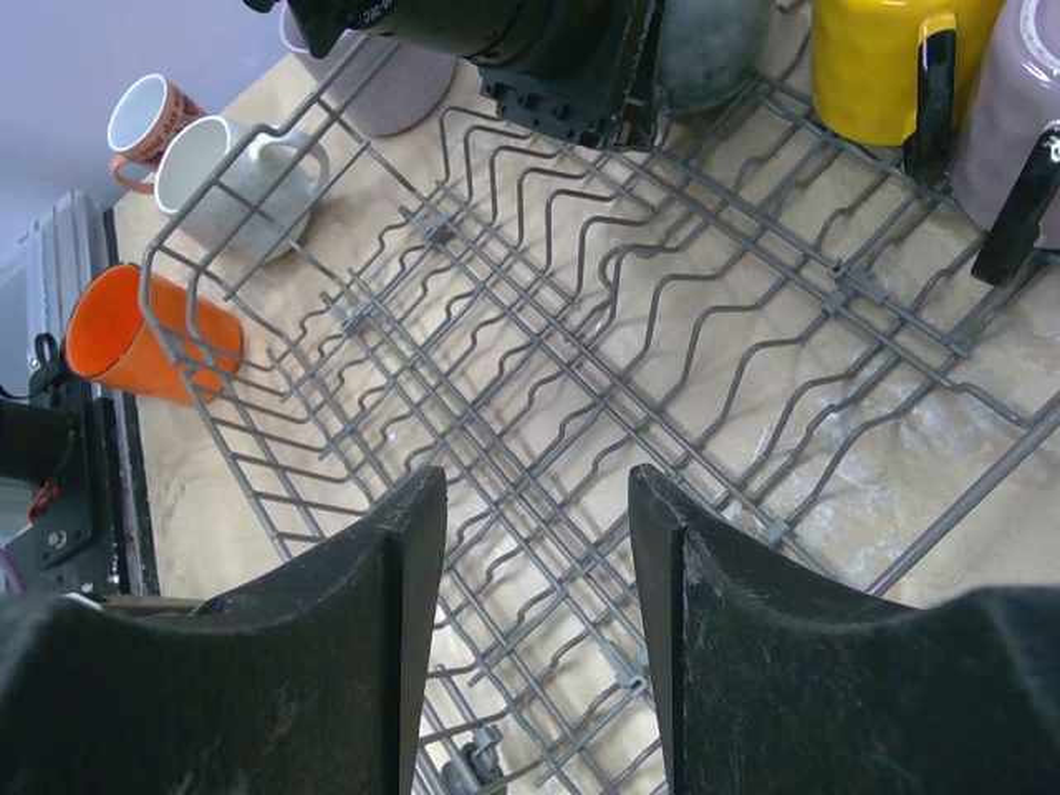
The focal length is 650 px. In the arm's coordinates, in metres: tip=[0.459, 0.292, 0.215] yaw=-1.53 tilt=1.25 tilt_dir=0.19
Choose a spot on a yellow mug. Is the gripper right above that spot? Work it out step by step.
Yellow mug: at (896, 62)
Spot straight below the gripper: (706, 554)
Gap right in the image ≈ 0.113 m
Gap up in the image ≈ 0.197 m
Image right, in the arm's axes = (cos(yaw), sin(yaw)) = (cos(-1.53), sin(-1.53)) = (0.041, -0.999)
Image up, in the arm's axes = (-sin(yaw), cos(yaw)) = (0.999, 0.041)
Move = gap right · image right + gap up · image up = 0.113 · (0.041, -0.999) + 0.197 · (0.999, 0.041) = (0.201, -0.105) m
New position = tip + move = (0.459, 0.292) + (0.201, -0.105) = (0.660, 0.187) m
Length of the move = √(0.201² + (-0.105)²) = 0.227 m
Lined up (within 0.02 m)? 0.227 ≥ 0.02, so no
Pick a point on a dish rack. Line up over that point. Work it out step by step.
Dish rack: at (737, 307)
Spot straight below the gripper: (706, 554)
Gap right in the image ≈ 0.028 m
Gap up in the image ≈ 0.128 m
Image right, in the arm's axes = (cos(yaw), sin(yaw)) = (cos(-1.53), sin(-1.53)) = (0.041, -0.999)
Image up, in the arm's axes = (-sin(yaw), cos(yaw)) = (0.999, 0.041)
Move = gap right · image right + gap up · image up = 0.028 · (0.041, -0.999) + 0.128 · (0.999, 0.041) = (0.129, -0.023) m
New position = tip + move = (0.459, 0.292) + (0.129, -0.023) = (0.588, 0.269) m
Length of the move = √(0.129² + (-0.023)²) = 0.131 m
Lined up to begin with (within 0.02 m)? 0.131 ≥ 0.02, so no
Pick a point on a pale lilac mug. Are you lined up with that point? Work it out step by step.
Pale lilac mug: at (1006, 166)
Spot straight below the gripper: (706, 554)
Gap right in the image ≈ 0.143 m
Gap up in the image ≈ 0.140 m
Image right, in the arm's axes = (cos(yaw), sin(yaw)) = (cos(-1.53), sin(-1.53)) = (0.041, -0.999)
Image up, in the arm's axes = (-sin(yaw), cos(yaw)) = (0.999, 0.041)
Move = gap right · image right + gap up · image up = 0.143 · (0.041, -0.999) + 0.140 · (0.999, 0.041) = (0.146, -0.137) m
New position = tip + move = (0.459, 0.292) + (0.146, -0.137) = (0.605, 0.155) m
Length of the move = √(0.146² + (-0.137)²) = 0.200 m
Lined up (within 0.02 m)? 0.200 ≥ 0.02, so no
